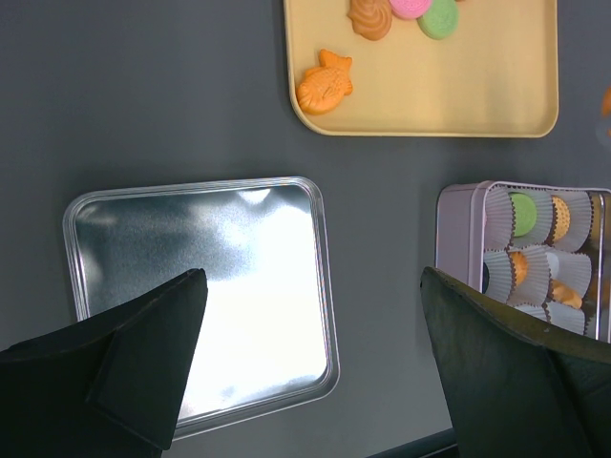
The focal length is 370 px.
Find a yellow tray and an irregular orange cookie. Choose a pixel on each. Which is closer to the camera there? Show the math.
Yellow tray: at (484, 81), depth ~ 37.6 cm
Irregular orange cookie: at (326, 85), depth ~ 29.4 cm
Comparison: 29.4 < 37.6
Answer: irregular orange cookie
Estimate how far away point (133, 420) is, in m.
0.090
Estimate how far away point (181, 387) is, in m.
0.122
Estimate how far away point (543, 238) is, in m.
0.376
